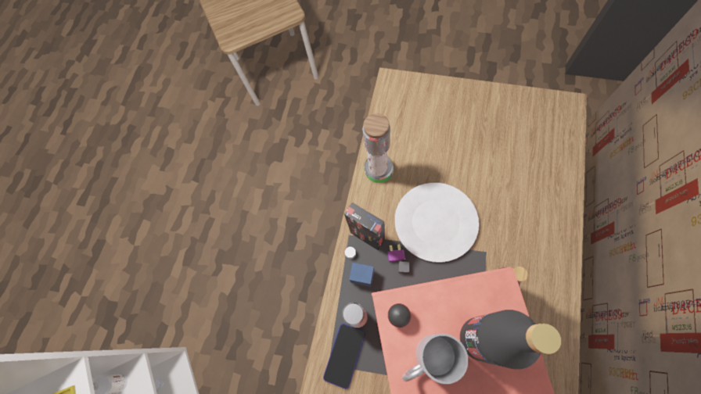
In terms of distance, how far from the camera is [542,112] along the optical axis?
1163 millimetres

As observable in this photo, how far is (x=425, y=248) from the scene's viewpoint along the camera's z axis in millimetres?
1041

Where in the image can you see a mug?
(439, 359)

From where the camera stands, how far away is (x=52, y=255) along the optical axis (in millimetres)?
2019

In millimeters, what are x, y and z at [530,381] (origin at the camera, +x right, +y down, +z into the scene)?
(311, 318, 656)

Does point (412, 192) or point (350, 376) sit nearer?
point (350, 376)

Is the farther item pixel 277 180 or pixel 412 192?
pixel 277 180

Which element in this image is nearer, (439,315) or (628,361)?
(439,315)

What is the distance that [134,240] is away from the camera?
200.6 cm

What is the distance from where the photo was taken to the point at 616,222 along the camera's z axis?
1.008 metres

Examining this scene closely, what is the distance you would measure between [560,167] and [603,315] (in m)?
0.410

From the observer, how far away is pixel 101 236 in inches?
79.99

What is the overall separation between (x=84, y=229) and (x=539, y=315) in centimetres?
220.6

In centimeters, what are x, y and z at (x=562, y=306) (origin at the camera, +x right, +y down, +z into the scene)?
(53.9, 27.8, 96.8)

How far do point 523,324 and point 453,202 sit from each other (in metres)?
0.628

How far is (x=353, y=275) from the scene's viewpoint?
98.1 centimetres

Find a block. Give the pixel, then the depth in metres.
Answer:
[361,274], 0.980 metres

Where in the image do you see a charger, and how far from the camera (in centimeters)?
(396,255), 103.1 centimeters

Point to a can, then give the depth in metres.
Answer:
[354,315], 0.877 metres

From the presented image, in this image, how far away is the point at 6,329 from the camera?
1900 mm

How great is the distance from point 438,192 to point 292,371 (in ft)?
3.721
